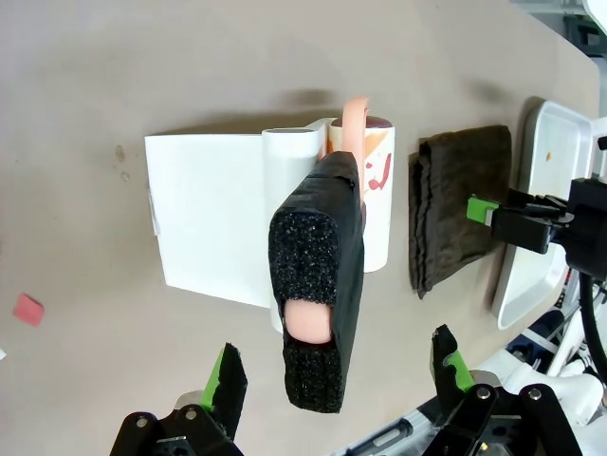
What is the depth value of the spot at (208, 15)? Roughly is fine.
Approx. 181 mm
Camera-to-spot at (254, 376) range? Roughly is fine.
Approx. 298 mm
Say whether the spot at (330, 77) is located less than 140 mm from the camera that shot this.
No
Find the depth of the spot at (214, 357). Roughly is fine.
Approx. 270 mm
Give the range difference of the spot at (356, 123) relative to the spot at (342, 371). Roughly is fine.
Approx. 72 mm
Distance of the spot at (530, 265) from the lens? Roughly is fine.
Approx. 523 mm
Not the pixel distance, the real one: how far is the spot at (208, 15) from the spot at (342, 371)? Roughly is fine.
Approx. 210 mm
